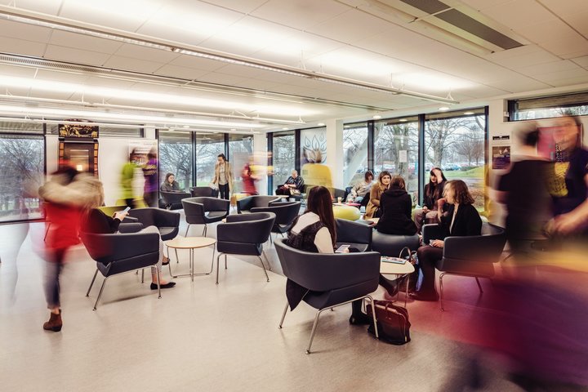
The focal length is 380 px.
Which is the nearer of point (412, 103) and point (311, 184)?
point (412, 103)

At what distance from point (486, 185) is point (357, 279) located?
6.66 m

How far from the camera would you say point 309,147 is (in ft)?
45.3

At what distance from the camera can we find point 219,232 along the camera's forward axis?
5.05 meters

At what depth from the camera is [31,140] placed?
10727 millimetres

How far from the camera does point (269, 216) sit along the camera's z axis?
18.3 ft

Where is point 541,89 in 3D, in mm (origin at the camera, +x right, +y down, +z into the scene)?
(4803, -2065, 7379)

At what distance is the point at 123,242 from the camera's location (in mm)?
4094

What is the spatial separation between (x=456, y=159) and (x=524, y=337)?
23.8 feet

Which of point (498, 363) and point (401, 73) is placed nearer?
point (498, 363)

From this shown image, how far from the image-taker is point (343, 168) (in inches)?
476

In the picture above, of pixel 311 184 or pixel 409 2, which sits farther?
pixel 311 184

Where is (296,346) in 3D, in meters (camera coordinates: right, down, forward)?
(0.02, 1.26, 3.17)

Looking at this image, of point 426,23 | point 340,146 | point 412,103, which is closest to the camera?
point 426,23

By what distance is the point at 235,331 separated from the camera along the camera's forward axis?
11.3ft

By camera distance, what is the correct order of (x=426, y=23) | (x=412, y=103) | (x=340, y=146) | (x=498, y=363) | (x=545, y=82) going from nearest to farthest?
(x=498, y=363) → (x=426, y=23) → (x=545, y=82) → (x=412, y=103) → (x=340, y=146)

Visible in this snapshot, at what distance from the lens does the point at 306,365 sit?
288 cm

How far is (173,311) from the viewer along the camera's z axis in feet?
13.0

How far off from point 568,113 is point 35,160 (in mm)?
13265

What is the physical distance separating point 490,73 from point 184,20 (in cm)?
478

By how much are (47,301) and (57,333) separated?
33 centimetres

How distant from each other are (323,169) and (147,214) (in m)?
7.02

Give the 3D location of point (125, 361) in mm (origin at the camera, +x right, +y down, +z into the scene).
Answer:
(-1306, 1281, 2949)
